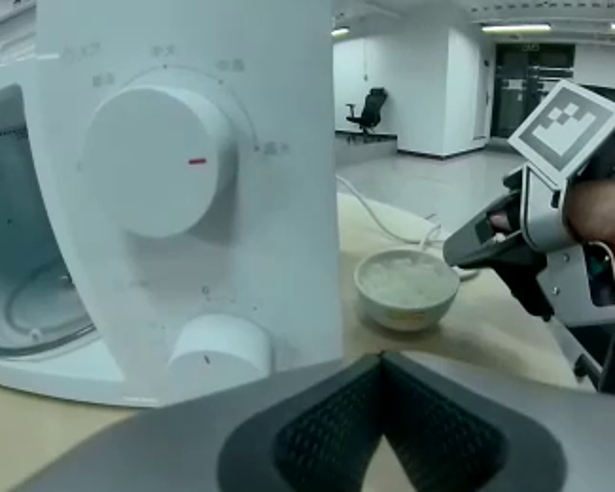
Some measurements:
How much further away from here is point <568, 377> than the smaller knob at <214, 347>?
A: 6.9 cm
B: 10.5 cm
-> A
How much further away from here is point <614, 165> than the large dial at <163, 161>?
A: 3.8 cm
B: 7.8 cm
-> A
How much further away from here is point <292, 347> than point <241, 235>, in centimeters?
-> 2.3 cm
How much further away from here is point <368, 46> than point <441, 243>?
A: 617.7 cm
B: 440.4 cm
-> B
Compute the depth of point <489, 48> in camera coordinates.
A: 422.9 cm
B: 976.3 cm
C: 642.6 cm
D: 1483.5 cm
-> A
